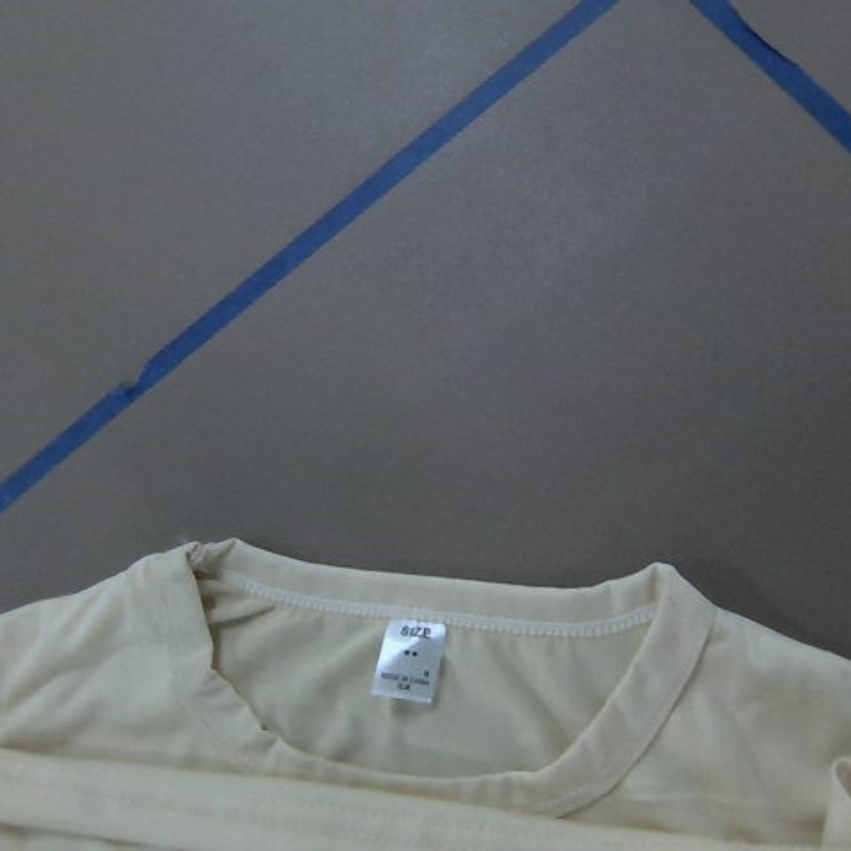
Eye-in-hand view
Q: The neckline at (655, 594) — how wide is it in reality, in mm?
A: Roughly 70 mm.
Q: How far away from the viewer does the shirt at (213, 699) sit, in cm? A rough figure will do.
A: The shirt at (213, 699) sits about 29 cm away.
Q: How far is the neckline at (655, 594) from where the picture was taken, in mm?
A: Roughly 265 mm from the viewpoint.
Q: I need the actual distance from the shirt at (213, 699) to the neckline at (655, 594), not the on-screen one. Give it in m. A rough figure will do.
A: Approximately 0.16 m.
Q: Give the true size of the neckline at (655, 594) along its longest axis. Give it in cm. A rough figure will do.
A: I'd guess 17 cm.
